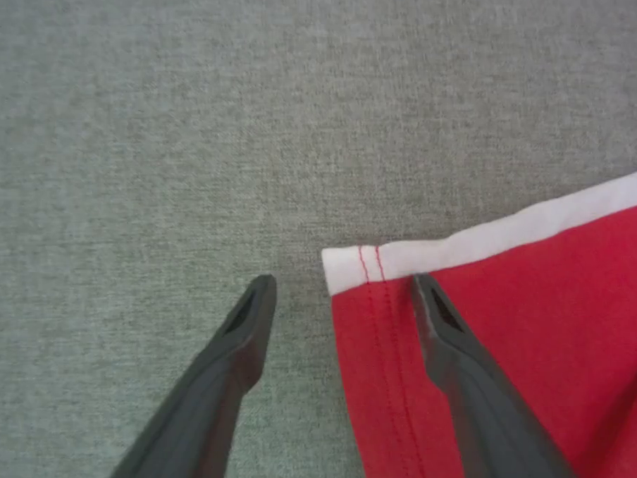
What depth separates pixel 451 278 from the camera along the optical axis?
107mm

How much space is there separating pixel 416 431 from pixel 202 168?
106 millimetres

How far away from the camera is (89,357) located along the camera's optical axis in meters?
0.116

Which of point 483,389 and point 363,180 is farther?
point 363,180

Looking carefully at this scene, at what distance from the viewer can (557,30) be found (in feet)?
0.381

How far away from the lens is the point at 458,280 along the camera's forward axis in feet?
0.349

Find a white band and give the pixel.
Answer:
[577, 204]

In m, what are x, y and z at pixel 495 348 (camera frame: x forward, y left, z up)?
(0.104, -0.055, -0.034)

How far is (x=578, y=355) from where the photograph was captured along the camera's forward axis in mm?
102

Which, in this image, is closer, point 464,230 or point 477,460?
point 477,460

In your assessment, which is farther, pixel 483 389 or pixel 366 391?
pixel 366 391

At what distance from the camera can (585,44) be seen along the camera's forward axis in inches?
4.53

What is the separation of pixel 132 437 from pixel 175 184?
8.1cm

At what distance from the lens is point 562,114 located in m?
0.111

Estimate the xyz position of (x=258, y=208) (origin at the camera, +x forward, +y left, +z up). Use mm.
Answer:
(114, 19, 10)

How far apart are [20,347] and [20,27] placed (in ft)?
0.371

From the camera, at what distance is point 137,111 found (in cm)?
12.1

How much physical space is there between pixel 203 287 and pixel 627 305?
0.138 m
